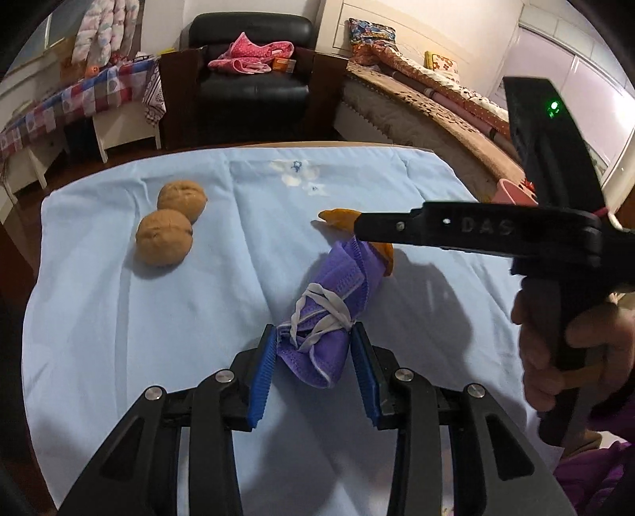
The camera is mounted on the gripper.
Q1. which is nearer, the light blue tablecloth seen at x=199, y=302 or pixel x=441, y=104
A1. light blue tablecloth seen at x=199, y=302

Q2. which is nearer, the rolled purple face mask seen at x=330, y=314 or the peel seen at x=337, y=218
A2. rolled purple face mask

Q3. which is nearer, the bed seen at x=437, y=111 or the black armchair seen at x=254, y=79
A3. bed

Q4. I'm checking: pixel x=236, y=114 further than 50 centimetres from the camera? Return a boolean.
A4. True

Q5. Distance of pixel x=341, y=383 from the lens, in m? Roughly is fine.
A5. 0.12

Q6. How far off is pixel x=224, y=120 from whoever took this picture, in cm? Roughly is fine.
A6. 98

